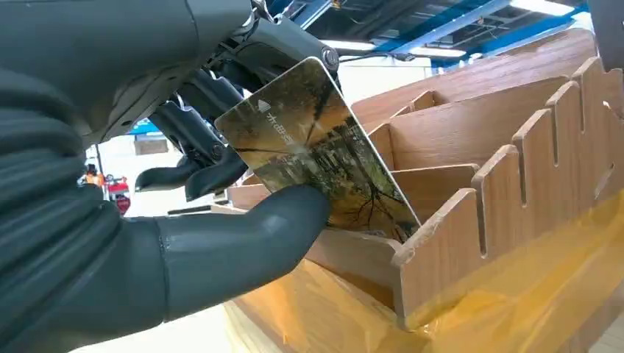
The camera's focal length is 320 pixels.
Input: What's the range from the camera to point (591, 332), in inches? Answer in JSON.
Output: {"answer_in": 5.4}
